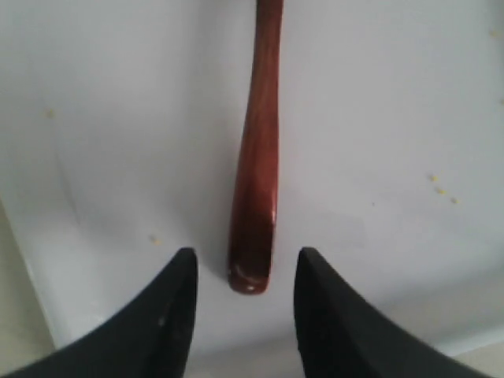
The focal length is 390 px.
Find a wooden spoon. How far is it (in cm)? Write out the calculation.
Location: (259, 181)
Edges: (241, 145), (279, 148)
Apparent size = sqrt((279 - 241)^2 + (148 - 145)^2) = 38 px
Actual size ≈ 1.2 cm
Distance = focal length * actual size / apparent size = 390 * 1.2 / 38 = 12.3 cm
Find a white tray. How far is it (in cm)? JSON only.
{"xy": [394, 118], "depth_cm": 13.7}
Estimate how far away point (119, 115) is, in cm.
13.2
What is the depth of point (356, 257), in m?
0.141
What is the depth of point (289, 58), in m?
0.134
